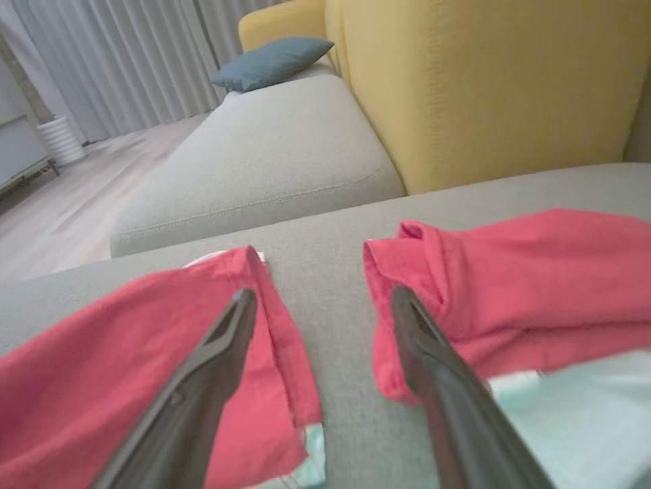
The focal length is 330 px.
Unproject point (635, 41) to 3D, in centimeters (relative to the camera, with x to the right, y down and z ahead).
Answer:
(37.2, -24.4, 40.5)

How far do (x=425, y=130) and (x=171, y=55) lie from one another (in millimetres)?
3646

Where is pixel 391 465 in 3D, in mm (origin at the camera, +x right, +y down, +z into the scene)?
(33, 109, 156)

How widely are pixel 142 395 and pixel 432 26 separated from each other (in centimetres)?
47.7

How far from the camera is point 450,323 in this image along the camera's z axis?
167 mm

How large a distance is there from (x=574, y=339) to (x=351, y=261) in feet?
0.558

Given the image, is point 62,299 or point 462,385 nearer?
point 462,385

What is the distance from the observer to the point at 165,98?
3478mm

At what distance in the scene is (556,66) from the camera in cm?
41.8

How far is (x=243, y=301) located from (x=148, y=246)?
0.565m

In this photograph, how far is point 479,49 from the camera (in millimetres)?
410

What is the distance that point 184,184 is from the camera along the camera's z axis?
644mm

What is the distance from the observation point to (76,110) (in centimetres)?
347.9

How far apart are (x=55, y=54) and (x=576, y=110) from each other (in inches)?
171.53

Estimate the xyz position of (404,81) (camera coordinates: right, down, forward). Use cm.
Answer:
(11.5, -23.7, 50.6)

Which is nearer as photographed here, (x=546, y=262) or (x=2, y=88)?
(x=546, y=262)

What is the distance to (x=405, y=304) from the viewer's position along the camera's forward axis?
9.8cm

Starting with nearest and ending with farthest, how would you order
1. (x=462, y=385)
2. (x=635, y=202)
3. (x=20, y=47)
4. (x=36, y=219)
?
(x=462, y=385) < (x=635, y=202) < (x=36, y=219) < (x=20, y=47)

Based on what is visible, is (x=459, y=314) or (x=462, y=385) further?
(x=459, y=314)

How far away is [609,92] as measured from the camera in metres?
0.437

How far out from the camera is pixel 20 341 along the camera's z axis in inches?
11.92

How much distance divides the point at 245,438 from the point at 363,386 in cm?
7.2

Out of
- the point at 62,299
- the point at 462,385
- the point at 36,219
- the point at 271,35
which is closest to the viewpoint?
the point at 462,385
